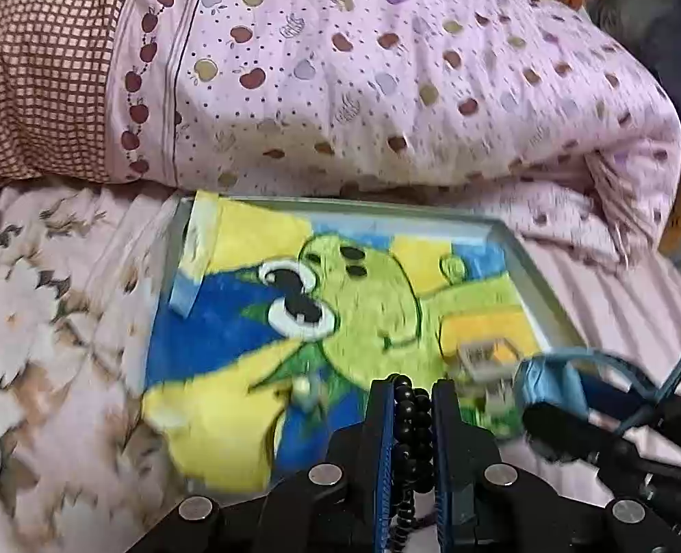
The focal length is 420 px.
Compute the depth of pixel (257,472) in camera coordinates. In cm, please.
23.3 centimeters.

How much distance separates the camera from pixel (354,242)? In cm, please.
40.7 centimeters.

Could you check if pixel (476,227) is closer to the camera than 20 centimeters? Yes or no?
No.

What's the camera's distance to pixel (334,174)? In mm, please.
384 millimeters.

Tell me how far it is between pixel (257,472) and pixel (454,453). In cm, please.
18.9 centimeters.

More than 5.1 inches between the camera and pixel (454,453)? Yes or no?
No.

